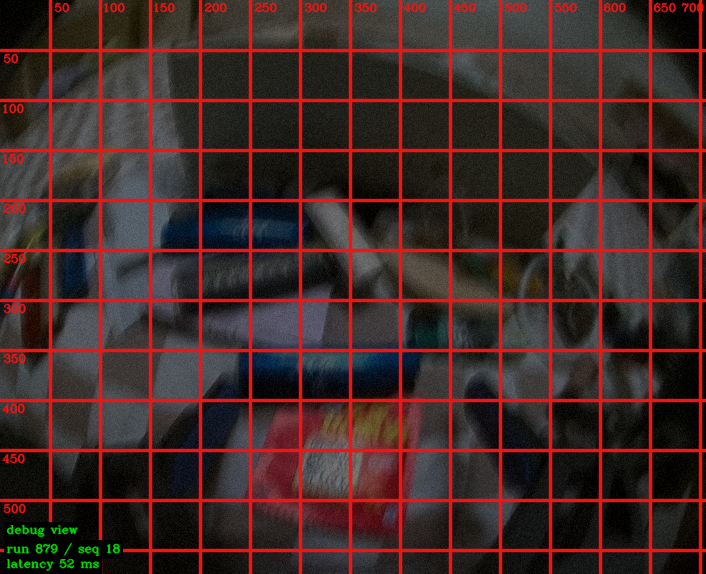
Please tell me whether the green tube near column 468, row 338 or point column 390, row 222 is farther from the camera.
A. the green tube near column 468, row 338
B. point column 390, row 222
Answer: B
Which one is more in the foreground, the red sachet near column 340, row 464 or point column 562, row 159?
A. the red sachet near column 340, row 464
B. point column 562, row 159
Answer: A
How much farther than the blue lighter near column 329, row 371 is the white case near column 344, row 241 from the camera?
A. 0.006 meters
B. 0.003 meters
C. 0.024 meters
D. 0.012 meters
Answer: C
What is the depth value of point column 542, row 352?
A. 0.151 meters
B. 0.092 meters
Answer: A
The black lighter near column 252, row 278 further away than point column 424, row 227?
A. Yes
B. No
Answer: B
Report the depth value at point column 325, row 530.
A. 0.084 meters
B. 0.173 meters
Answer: A
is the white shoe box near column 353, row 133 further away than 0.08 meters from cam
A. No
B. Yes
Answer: B
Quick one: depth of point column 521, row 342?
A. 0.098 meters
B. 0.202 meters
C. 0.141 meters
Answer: C
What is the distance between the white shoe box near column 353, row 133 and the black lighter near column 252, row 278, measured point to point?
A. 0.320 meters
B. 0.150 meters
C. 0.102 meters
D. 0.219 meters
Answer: C
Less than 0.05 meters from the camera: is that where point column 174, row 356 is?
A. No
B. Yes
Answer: A
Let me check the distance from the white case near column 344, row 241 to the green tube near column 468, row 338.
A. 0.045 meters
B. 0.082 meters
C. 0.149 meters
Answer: B
